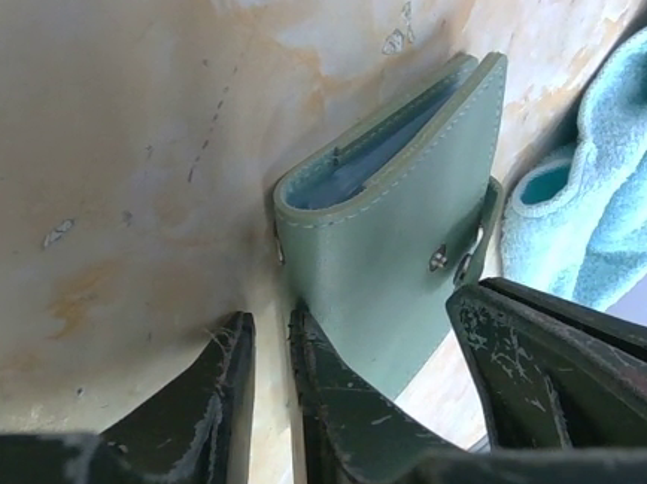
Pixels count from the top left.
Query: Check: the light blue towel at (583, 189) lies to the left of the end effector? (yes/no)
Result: No
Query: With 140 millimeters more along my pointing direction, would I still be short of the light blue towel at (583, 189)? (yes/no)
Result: No
